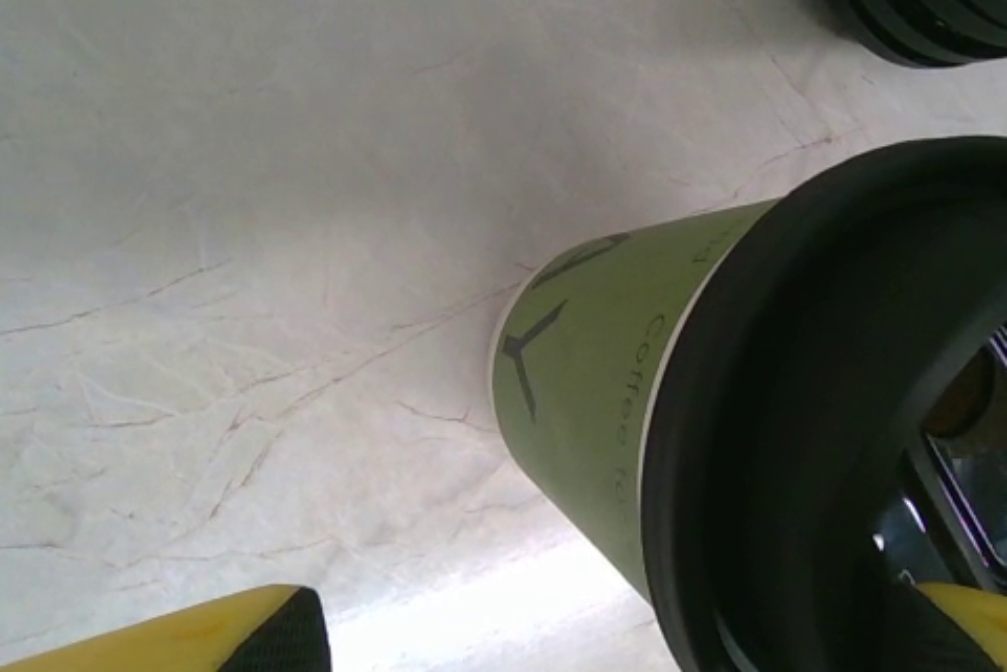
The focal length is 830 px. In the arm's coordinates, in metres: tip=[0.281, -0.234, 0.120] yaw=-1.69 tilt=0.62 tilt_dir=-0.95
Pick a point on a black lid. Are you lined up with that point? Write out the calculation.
Black lid: at (819, 440)
Where the gripper would land, going straight down: (383, 453)
Error right in the image ~ 0.016 m
Error up in the image ~ 0.022 m
Image right, in the arm's axes = (cos(yaw), sin(yaw)) = (cos(-1.69), sin(-1.69)) = (-0.119, -0.993)
Image up, in the arm's axes = (-sin(yaw), cos(yaw)) = (0.993, -0.119)
Move = error right * image right + error up * image up = 0.016 * (-0.119, -0.993) + 0.022 * (0.993, -0.119) = (0.020, -0.019) m
Target = tip + move = (0.281, -0.234) + (0.020, -0.019) = (0.301, -0.253) m
Length of the move = sqrt(0.020**2 + (-0.019)**2) = 0.028 m
Lined up (within 0.02 m)? 0.028 >= 0.02, so no
